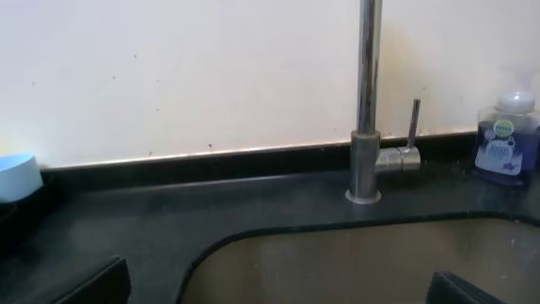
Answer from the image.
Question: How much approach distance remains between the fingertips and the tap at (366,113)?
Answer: ~29.9 cm

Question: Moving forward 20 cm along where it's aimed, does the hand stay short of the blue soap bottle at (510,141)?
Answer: yes

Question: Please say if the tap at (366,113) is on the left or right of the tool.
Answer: right

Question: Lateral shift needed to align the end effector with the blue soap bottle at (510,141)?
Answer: right 30.6 cm

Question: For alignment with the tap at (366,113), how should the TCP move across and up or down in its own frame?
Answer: right 10.2 cm / down 3.9 cm

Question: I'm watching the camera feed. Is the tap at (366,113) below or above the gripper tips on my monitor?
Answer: above

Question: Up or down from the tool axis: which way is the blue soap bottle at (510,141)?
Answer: down

